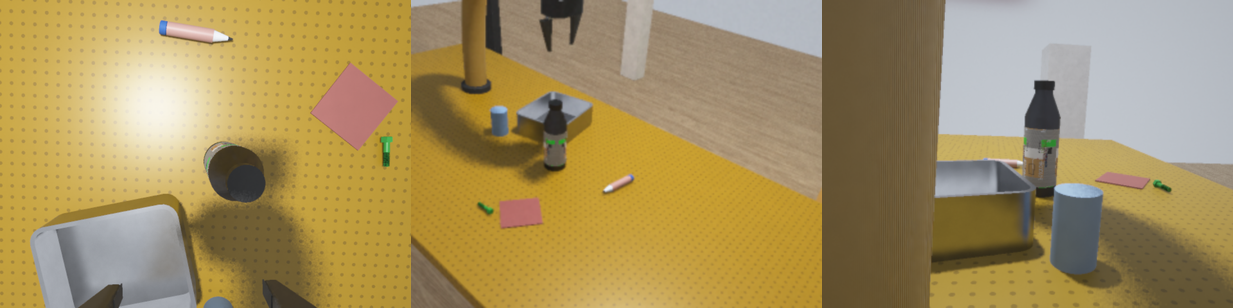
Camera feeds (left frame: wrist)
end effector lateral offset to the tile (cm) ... right: 21.2
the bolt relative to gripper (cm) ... right: 25.3; up: 5.3; forward: 25.9
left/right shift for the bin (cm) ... left: 9.8
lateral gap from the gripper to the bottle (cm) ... right: 3.7
